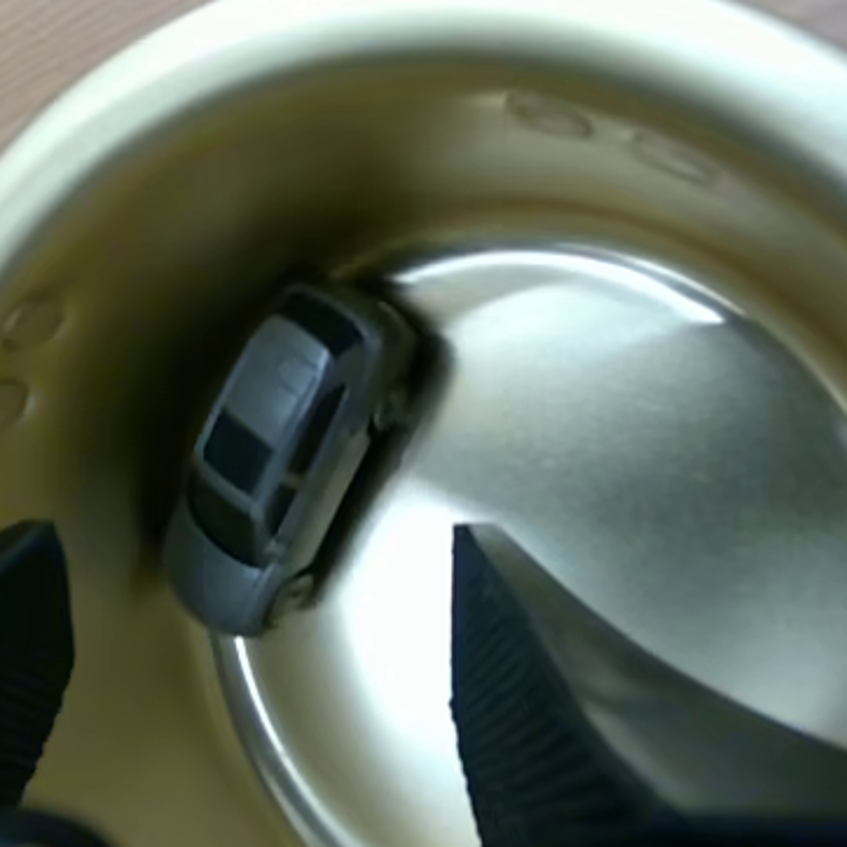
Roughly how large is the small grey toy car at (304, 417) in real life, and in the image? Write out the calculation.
Actual span ≈ 6.5 cm
Edges: (200, 620), (367, 295)
Span in pixels = √((367 − 200)² + (620 − 295)²) = 365 px
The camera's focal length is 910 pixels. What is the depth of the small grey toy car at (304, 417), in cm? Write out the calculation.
Distance = focal length × actual span ÷ span in pixels = 910 × 6.5 ÷ 365 = 16.2 cm
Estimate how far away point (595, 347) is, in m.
0.15
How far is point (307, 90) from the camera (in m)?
0.11
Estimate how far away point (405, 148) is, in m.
0.13
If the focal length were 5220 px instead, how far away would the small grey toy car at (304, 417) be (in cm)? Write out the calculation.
Distance = focal length × actual span ÷ span in pixels = 5220 × 6.5 ÷ 365 = 93.0 cm
